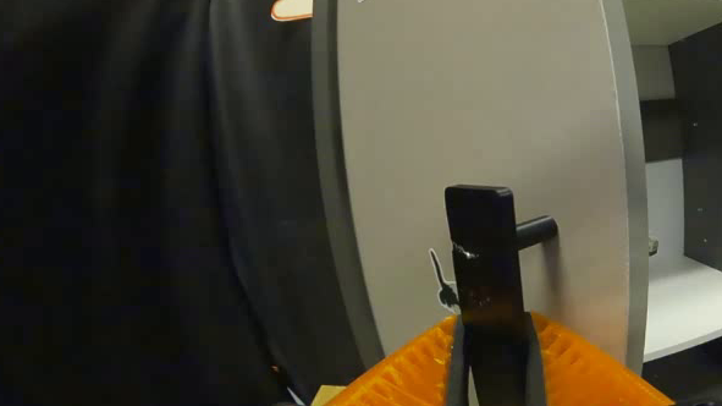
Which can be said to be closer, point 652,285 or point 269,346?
point 652,285

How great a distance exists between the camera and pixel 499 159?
144 millimetres

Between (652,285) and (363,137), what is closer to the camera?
(363,137)

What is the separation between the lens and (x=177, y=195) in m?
0.692

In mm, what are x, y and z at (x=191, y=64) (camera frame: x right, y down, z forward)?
(-376, -294, 718)

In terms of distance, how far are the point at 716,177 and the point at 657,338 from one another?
298 mm

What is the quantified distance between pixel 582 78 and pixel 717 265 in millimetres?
600

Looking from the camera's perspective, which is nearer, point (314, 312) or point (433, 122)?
point (433, 122)

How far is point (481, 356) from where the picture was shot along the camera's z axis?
0.124 meters

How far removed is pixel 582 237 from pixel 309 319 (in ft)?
2.646

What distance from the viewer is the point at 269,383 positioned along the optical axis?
0.831 meters

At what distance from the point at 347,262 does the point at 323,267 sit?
493 millimetres

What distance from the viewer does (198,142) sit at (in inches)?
29.69

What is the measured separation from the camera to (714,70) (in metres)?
0.340

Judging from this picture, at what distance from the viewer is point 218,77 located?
0.776m

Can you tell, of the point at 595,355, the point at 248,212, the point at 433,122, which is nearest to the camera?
the point at 595,355

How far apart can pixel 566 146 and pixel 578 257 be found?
0.043 metres

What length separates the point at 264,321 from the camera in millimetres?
871

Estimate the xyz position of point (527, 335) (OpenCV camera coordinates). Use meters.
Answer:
(0.049, 0.050, 0.110)

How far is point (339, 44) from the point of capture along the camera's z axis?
29.1 cm

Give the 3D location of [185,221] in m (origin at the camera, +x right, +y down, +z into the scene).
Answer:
(-0.345, 0.052, 0.705)

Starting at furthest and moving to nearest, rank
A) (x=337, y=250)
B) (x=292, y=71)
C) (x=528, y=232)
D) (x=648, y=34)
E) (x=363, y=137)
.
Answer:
(x=292, y=71) → (x=648, y=34) → (x=337, y=250) → (x=363, y=137) → (x=528, y=232)

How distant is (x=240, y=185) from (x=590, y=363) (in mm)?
790
